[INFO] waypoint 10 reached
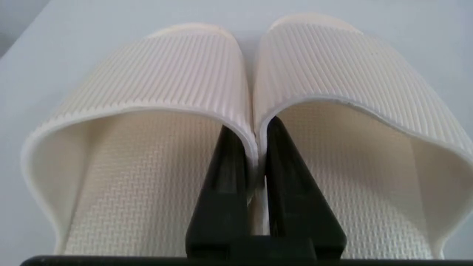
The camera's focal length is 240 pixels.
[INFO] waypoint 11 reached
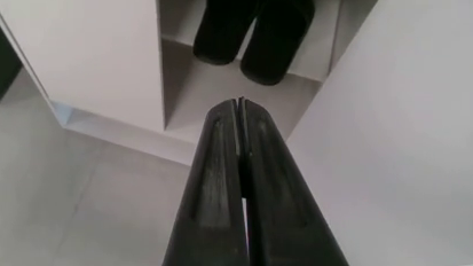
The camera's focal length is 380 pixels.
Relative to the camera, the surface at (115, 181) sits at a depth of 34 inches.
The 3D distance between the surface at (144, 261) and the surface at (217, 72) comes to 17 inches.
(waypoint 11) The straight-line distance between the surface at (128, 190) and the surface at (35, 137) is 11 inches.
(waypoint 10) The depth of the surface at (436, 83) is 9 inches.
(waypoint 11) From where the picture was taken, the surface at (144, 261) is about 31 inches away.
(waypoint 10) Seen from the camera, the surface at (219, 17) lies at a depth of 7 inches.
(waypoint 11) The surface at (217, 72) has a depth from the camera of 33 inches.
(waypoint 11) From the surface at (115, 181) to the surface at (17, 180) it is 9 inches.
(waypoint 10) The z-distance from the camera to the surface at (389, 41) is 8 inches.
